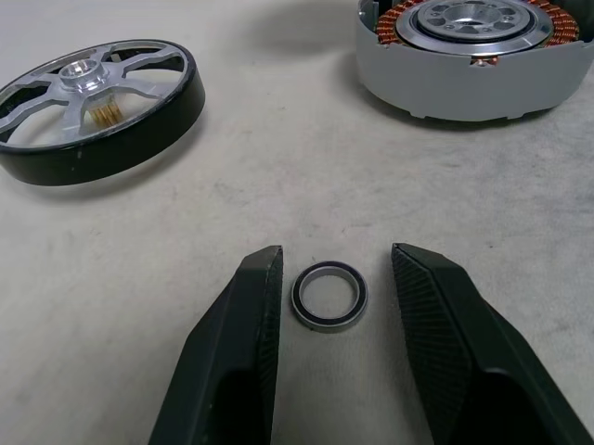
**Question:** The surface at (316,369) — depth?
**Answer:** 8.6 cm

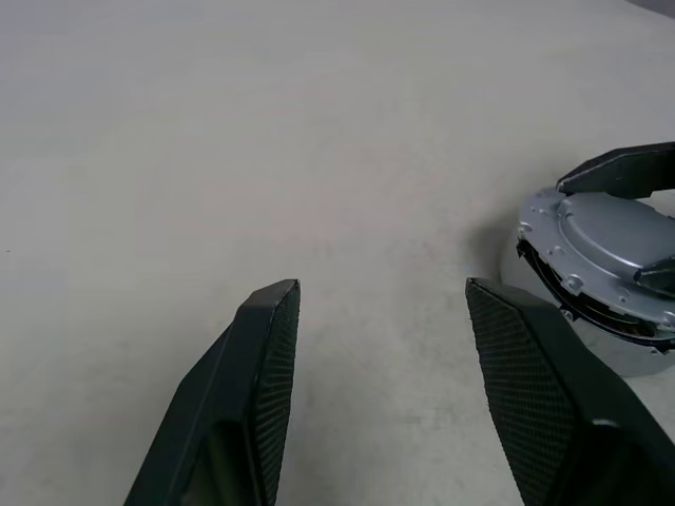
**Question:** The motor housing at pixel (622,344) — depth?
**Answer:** 16.4 cm

